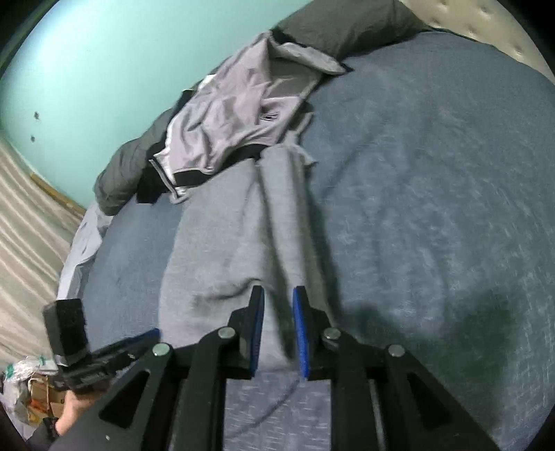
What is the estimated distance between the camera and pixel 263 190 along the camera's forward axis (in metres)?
0.276

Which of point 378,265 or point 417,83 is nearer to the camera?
point 378,265

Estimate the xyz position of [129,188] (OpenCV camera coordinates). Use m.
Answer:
(-0.739, -0.250, 0.867)

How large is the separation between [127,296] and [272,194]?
47.1cm

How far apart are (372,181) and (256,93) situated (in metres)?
0.364

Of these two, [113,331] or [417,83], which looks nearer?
[417,83]

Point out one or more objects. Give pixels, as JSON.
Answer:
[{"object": "grey sweatshirt", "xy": [222, 250]}]

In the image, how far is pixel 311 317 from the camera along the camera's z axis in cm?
8.8

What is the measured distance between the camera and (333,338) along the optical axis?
0.232ft

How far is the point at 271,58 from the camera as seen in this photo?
402 mm

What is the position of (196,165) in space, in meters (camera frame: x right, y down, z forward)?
(-0.175, -0.158, 0.421)

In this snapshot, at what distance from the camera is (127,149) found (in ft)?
2.805

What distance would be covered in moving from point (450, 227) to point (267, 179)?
236 mm

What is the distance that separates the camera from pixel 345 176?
0.845 feet

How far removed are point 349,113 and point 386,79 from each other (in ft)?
0.517

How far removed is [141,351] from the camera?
0.611ft

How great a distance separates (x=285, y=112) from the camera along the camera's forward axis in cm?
37.7
